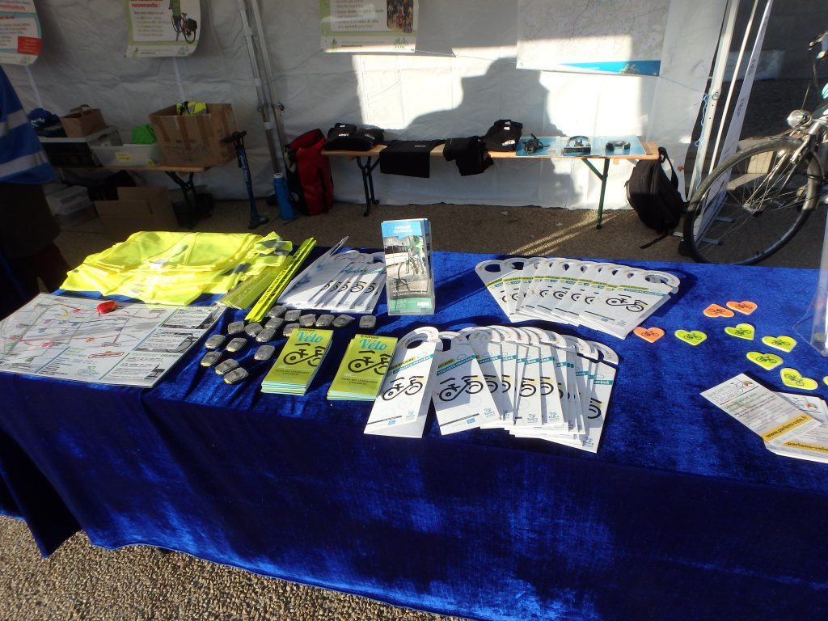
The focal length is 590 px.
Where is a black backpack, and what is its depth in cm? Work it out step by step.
Pixel: (656, 195)
Edges: (649, 160), (663, 238)
Size in the image = sqrt((663 - 649)^2 + (238 - 160)^2) = 79 px
Real size ≈ 42.1 cm
Distance = focal length * real size / size in the image = 590 * 42.1 / 79 = 314.4 cm
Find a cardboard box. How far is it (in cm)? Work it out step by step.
Pixel: (196, 136)
Edges: (156, 136), (234, 131)
Size in the image = sqrt((234 - 156)^2 + (136 - 131)^2) = 78 px
Real size ≈ 47.3 cm
Distance = focal length * real size / size in the image = 590 * 47.3 / 78 = 357.8 cm
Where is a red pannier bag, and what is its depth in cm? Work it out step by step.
Pixel: (309, 174)
Edges: (304, 133), (314, 214)
Size in the image = sqrt((314 - 304)^2 + (214 - 133)^2) = 82 px
Real size ≈ 51.5 cm
Distance = focal length * real size / size in the image = 590 * 51.5 / 82 = 370.5 cm
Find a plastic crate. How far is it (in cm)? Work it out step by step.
Pixel: (78, 148)
Edges: (46, 156), (120, 138)
Size in the image = sqrt((120 - 46)^2 + (156 - 138)^2) = 76 px
Real size ≈ 49.1 cm
Distance = focal length * real size / size in the image = 590 * 49.1 / 76 = 381.2 cm
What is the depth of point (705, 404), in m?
1.44
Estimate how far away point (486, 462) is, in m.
1.42
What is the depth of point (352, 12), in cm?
334.9
